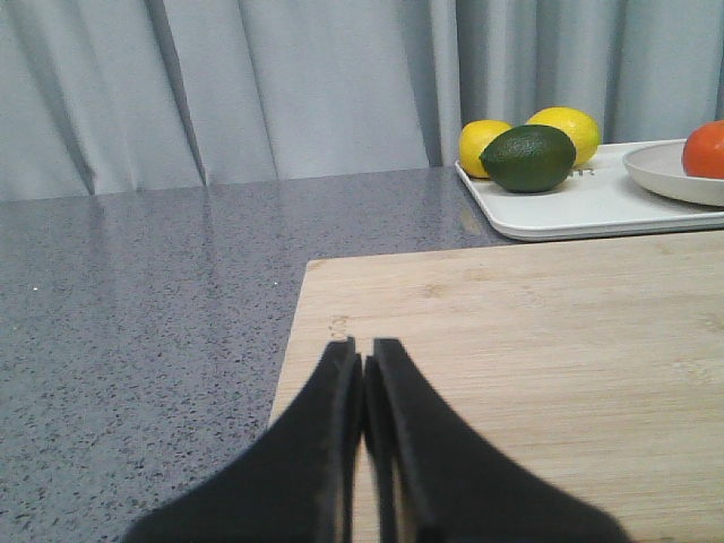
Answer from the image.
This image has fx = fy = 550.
- Compute the norm of the vector from the wooden cutting board located at (543,341) to the spot at pixel (68,360).
Options: 26 cm | 52 cm | 104 cm | 13 cm
- 26 cm
- How far is the wooden cutting board located at (543,341) from where the picture was taken?
Options: 27 cm | 51 cm | 14 cm
- 27 cm
- Find the distance between the spot at pixel (9,126) and the camera.
Options: 65 cm | 27 cm | 42 cm | 100 cm
- 65 cm
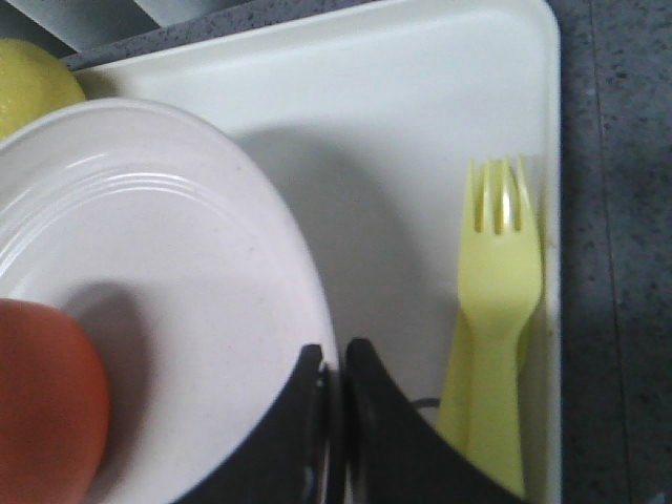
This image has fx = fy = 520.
- Compute the norm of the vector from the fork located at (494,315) to the spot at pixel (128,277).
Options: 23 cm | 12 cm
- 12 cm
- How far is the spot at pixel (650,405) from where the picture was taken?
Options: 7 cm | 14 cm
- 14 cm
- Find the distance between the spot at pixel (128,277) and the camera.
Options: 17 cm | 37 cm | 80 cm
- 17 cm
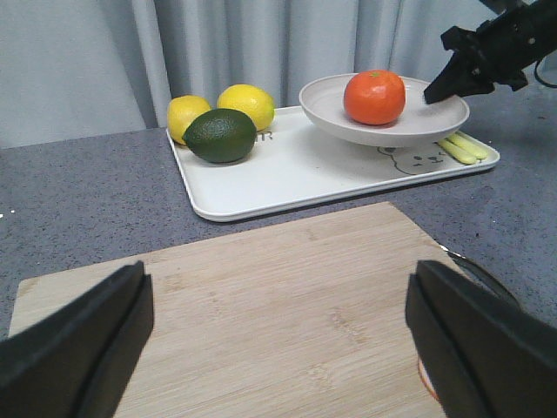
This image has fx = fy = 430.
- Compute the norm of the vector from the board located at (260,305) to the spot at pixel (474,79).
Options: 109 cm | 37 cm | 64 cm
- 37 cm
- How far is the spot at pixel (135,200) from where the picture was taken?
Options: 91 cm | 46 cm | 183 cm
- 46 cm
- Find the distance between the spot at pixel (120,130) and the camera.
Options: 148 cm | 62 cm | 96 cm | 40 cm
- 62 cm
